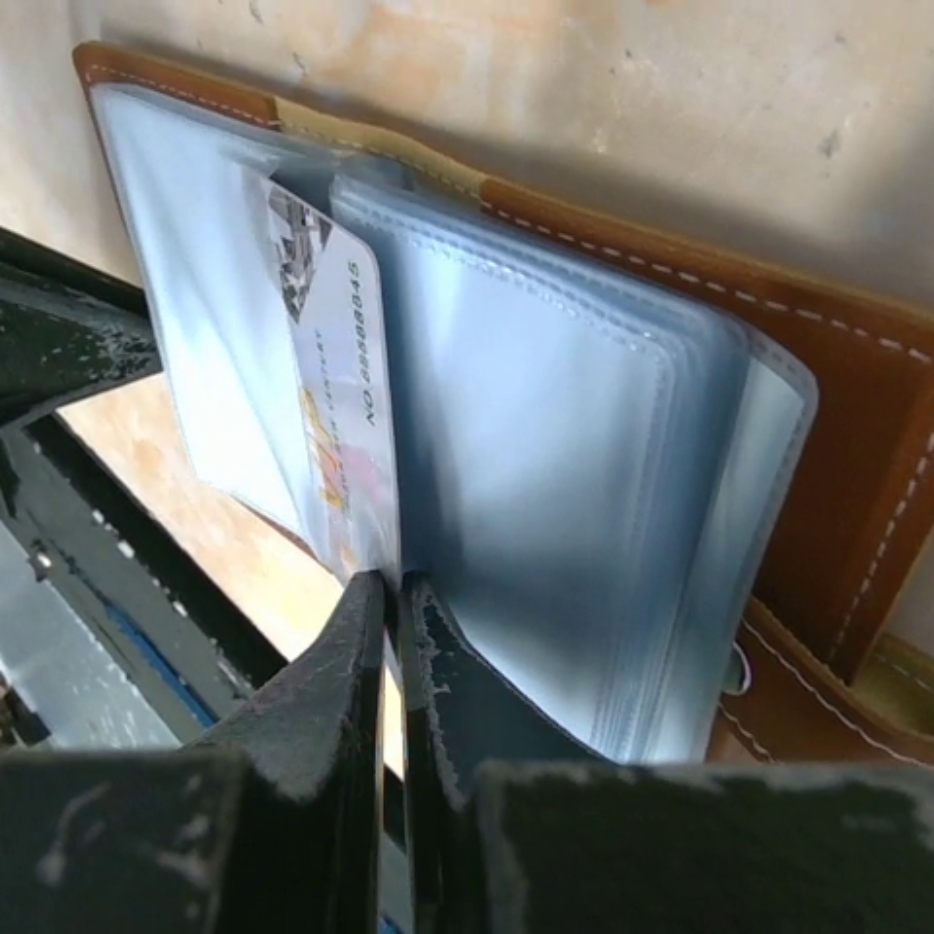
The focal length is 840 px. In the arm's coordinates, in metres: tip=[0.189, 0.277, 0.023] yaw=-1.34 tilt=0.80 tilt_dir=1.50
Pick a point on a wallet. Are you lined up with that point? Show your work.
Wallet: pixel (829, 380)
Going straight down, the gripper lands at: (449, 553)
Offset right in the image ~ 0.055 m
Offset up in the image ~ 0.063 m
Image right, in the arm's axes = (cos(yaw), sin(yaw)) = (cos(-1.34), sin(-1.34)) = (0.229, -0.973)
Image up, in the arm's axes = (-sin(yaw), cos(yaw)) = (0.973, 0.229)
Move = offset right * image right + offset up * image up = 0.055 * (0.229, -0.973) + 0.063 * (0.973, 0.229) = (0.074, -0.039) m
Target = tip + move = (0.189, 0.277) + (0.074, -0.039) = (0.263, 0.238) m
Length of the move = sqrt(0.074**2 + (-0.039)**2) = 0.084 m
Lined up (within 0.02 m)? 0.084 >= 0.02, so no
